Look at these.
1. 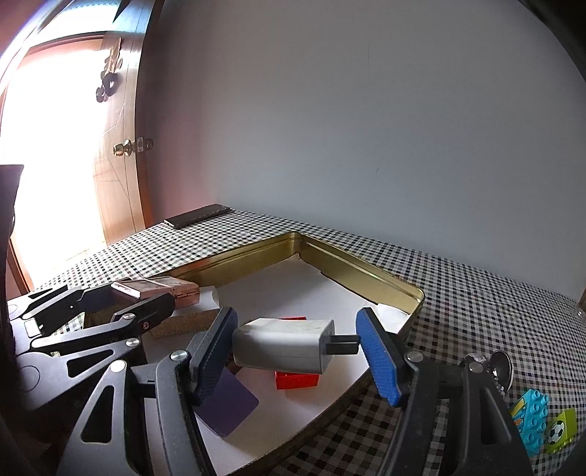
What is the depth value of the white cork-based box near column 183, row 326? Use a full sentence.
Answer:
The depth of the white cork-based box near column 183, row 326 is 18.4 centimeters.
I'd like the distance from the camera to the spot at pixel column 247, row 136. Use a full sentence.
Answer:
The z-distance from the camera to the spot at pixel column 247, row 136 is 49.1 centimeters.
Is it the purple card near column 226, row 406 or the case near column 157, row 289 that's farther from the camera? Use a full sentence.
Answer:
Of the pair the purple card near column 226, row 406 and the case near column 157, row 289, the one farther out is the case.
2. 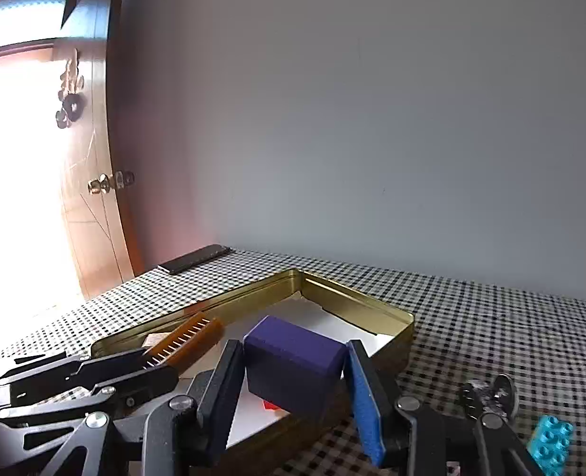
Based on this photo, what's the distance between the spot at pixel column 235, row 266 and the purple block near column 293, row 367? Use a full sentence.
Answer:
In the real scene, the spot at pixel column 235, row 266 and the purple block near column 293, row 367 are separated by 47.4 centimeters, point to point.
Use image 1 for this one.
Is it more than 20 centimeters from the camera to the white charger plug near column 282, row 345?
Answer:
No.
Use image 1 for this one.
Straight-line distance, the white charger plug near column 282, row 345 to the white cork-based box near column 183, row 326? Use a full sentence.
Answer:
A string stretched from the white charger plug near column 282, row 345 to the white cork-based box near column 183, row 326 would measure 13.6 centimeters.
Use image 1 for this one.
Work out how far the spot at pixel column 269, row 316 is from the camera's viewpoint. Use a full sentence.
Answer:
The camera is separated from the spot at pixel column 269, row 316 by 22.3 centimeters.
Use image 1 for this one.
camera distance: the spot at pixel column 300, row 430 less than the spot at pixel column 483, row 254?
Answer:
Yes.
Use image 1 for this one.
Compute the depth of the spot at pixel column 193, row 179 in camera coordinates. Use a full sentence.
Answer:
From where the picture was taken, the spot at pixel column 193, row 179 is about 64.1 centimeters away.
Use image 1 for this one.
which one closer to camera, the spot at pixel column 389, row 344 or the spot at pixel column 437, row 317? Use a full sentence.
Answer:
Of the spot at pixel column 389, row 344 and the spot at pixel column 437, row 317, the one in front from the camera's view is the spot at pixel column 389, row 344.
